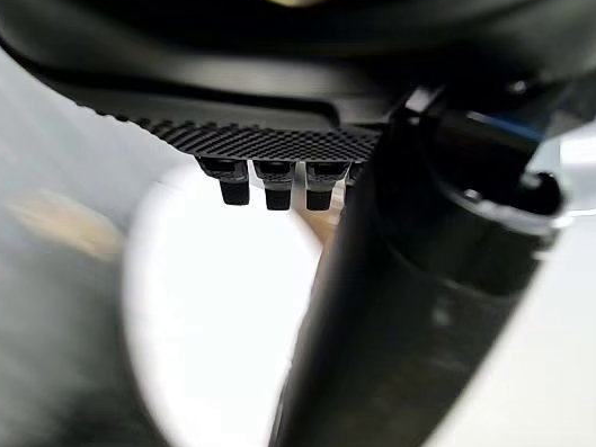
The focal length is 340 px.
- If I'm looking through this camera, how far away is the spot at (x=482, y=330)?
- Estimated at 2.5 in.
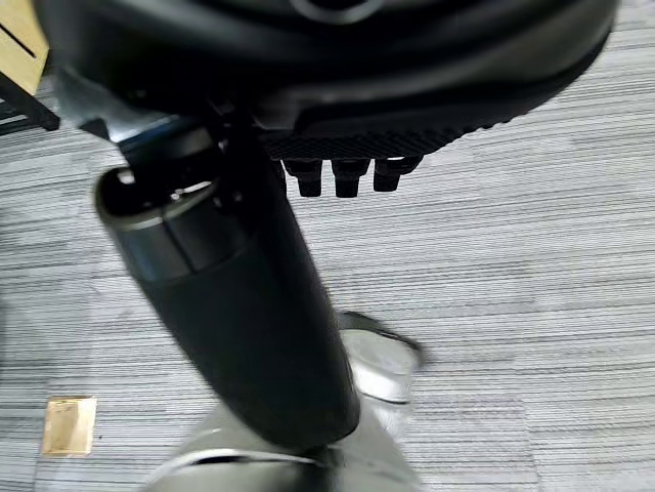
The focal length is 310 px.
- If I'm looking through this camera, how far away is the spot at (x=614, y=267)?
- Estimated at 23.4 in.
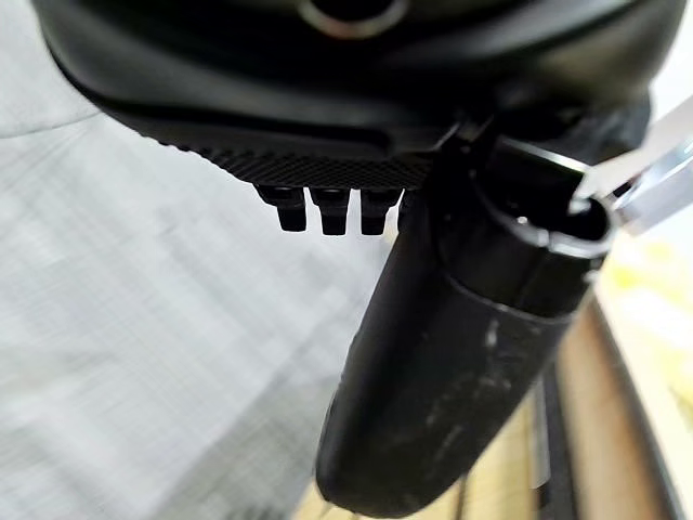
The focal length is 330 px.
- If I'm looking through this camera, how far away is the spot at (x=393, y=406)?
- Estimated at 2.9 in.
